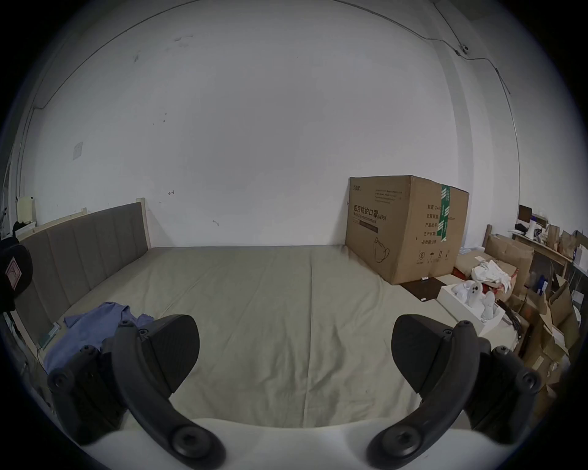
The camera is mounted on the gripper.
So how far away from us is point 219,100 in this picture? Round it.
Relative to the camera, point 219,100 sits at a depth of 87 centimetres.
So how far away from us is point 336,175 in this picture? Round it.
Relative to the camera, point 336,175 sits at a depth of 112 centimetres.
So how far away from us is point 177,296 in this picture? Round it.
Relative to the camera, point 177,296 sits at a depth of 55 centimetres.
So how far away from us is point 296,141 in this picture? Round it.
Relative to the camera, point 296,141 sits at a depth of 103 centimetres.
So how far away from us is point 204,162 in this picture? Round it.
Relative to the camera, point 204,162 sits at a depth of 98 centimetres.
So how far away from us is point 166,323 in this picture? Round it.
Relative to the camera, point 166,323 sits at a depth of 6 centimetres.
